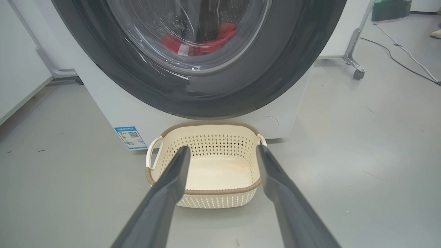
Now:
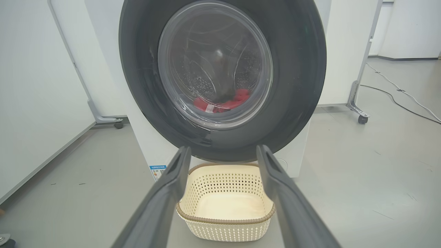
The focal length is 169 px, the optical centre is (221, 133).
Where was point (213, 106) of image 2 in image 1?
[188, 46]
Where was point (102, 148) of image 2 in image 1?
[63, 109]
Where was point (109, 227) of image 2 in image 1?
[75, 198]
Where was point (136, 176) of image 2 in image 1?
[105, 139]
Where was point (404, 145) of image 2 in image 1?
[398, 103]
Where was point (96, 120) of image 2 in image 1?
[53, 75]
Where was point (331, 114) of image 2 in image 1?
[326, 68]
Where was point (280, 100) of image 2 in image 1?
[279, 36]
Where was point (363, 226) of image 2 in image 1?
[353, 187]
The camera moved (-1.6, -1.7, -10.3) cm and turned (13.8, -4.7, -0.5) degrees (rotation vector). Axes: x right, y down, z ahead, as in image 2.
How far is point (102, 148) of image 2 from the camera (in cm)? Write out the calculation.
In image 1: (63, 109)
Lens distortion: too large to triangulate
Estimated depth ~ 99.2 cm
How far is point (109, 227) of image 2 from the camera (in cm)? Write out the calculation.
In image 1: (75, 198)
Lens distortion: too large to triangulate
Estimated depth ~ 56.6 cm
